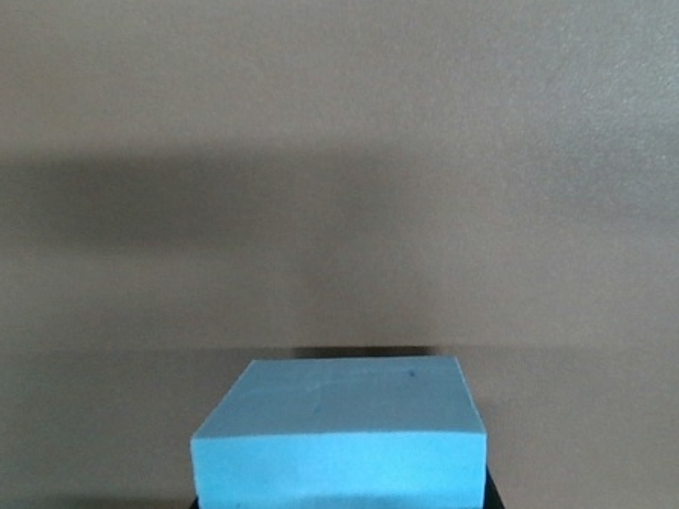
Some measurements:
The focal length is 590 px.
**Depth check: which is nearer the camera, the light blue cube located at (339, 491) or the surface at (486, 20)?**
the light blue cube located at (339, 491)

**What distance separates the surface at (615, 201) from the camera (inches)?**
roughly 6.7 in

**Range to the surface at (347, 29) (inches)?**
roughly 6.8 in

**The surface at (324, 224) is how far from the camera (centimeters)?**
roughly 18.5 cm

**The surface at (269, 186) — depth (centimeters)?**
roughly 18.6 cm

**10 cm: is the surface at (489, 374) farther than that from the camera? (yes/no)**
yes

